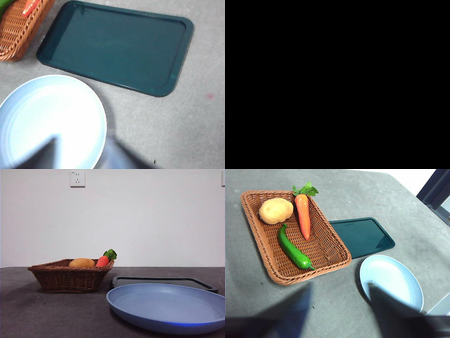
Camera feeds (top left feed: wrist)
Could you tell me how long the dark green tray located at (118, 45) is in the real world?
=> 27.1 cm
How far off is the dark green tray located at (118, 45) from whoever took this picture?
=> 41.3 cm
